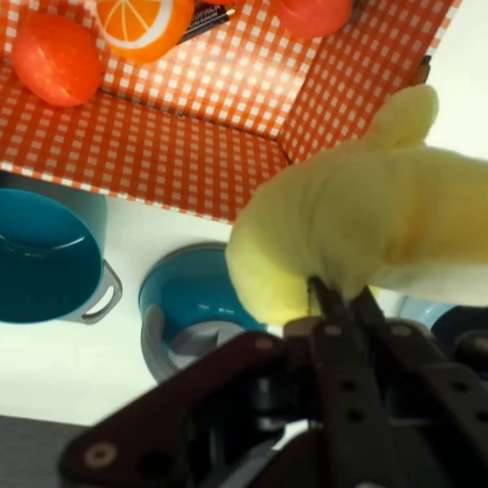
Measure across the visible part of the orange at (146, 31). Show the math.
True size ≈ 4.9 cm
Endpoints: (100, 31), (185, 31)
Size in the image = 185 − 100 = 85 px
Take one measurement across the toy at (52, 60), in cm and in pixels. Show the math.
True size ≈ 4.9 cm
Endpoints: (12, 60), (99, 60)
Size in the image = 99 − 12 = 87 px
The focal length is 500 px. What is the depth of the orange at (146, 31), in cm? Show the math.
Distance = focal length × true size / size in the image = 500 × 4.9 / 85 = 28.8 cm
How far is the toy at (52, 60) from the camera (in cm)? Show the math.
Distance = focal length × true size / size in the image = 500 × 4.9 / 87 = 28.2 cm
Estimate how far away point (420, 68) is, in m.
0.268
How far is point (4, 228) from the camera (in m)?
0.395
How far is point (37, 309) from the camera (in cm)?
37.3
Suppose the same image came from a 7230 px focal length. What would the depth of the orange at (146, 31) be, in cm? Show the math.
Distance = focal length × true size / size in the image = 7230 × 4.9 / 85 = 416.8 cm
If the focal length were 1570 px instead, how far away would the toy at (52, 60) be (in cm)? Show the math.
Distance = focal length × true size / size in the image = 1570 × 4.9 / 87 = 88.4 cm
